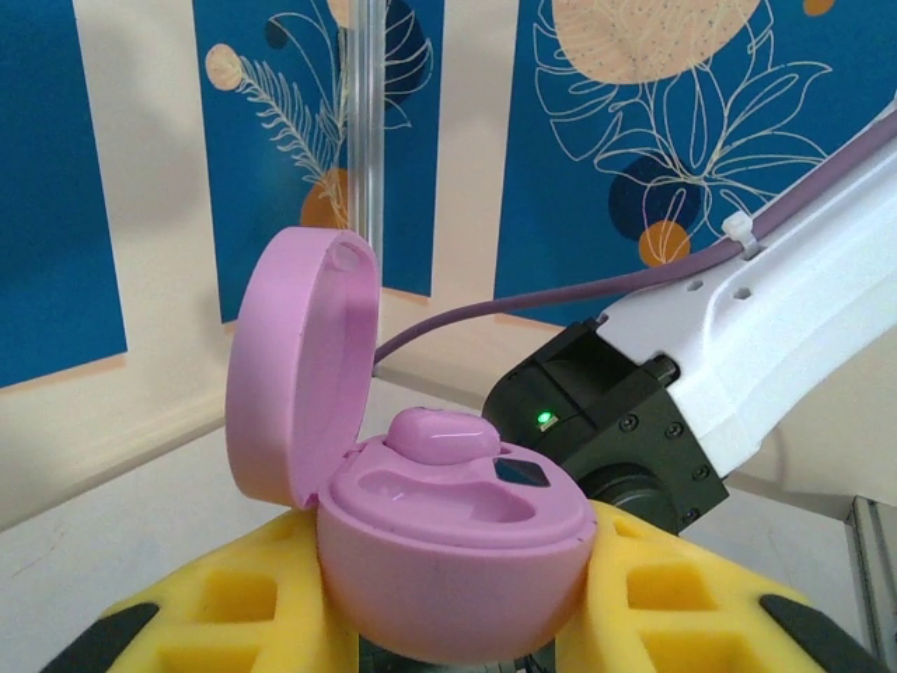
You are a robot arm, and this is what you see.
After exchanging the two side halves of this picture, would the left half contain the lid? no
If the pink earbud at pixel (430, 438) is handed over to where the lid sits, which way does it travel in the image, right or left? left
